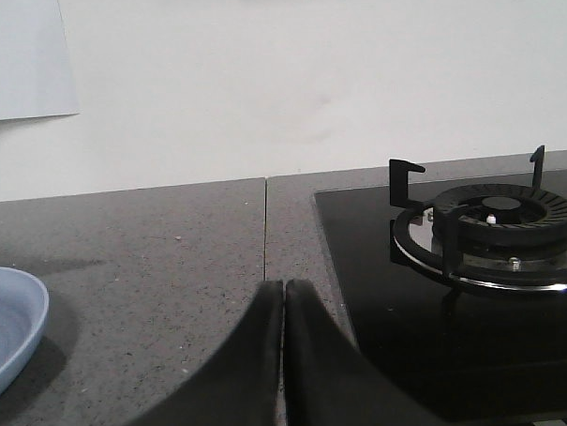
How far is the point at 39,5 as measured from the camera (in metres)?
0.570

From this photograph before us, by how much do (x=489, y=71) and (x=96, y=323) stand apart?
22.09 inches

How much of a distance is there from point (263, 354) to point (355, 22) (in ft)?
1.919

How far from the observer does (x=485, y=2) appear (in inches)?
23.02

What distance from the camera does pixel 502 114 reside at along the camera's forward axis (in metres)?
0.635

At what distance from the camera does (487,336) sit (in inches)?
10.98

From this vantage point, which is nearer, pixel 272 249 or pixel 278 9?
pixel 272 249

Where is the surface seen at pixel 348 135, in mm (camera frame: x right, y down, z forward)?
(91, -108, 642)

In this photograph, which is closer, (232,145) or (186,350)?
(186,350)

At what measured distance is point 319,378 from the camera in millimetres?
75

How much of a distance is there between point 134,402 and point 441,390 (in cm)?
16.0

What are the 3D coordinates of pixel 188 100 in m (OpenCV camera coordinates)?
(-0.127, -0.152, 0.624)

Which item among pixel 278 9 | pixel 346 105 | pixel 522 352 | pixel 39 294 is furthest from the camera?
pixel 346 105

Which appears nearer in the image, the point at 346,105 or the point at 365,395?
the point at 365,395

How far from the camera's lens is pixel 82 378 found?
274 mm

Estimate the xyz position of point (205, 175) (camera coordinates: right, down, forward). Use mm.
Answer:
(-110, -53, 659)

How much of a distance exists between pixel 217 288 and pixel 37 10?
17.71 inches

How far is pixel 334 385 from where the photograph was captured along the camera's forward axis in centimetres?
7.3

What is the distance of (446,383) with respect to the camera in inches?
9.63

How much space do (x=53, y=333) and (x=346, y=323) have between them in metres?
0.196

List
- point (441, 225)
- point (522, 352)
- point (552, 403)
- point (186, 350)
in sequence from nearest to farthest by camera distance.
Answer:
point (552, 403)
point (522, 352)
point (186, 350)
point (441, 225)

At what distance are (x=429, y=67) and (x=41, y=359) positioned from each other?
0.548m

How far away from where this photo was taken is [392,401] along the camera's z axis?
2.68 inches
